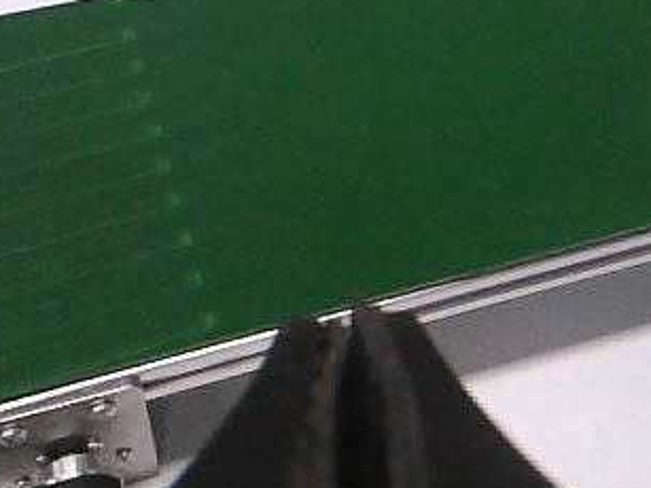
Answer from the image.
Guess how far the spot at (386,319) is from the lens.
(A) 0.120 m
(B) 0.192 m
(A)
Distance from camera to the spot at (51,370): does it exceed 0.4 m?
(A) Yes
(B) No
(B)
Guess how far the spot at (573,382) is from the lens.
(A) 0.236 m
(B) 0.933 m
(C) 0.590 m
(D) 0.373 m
(D)
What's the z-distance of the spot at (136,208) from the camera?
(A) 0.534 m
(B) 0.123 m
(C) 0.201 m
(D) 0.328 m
(D)
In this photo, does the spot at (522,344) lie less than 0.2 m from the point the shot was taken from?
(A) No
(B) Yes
(A)
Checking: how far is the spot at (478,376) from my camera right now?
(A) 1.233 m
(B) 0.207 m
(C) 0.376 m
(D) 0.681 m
(C)
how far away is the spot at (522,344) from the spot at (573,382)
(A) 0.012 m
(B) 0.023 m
(B)
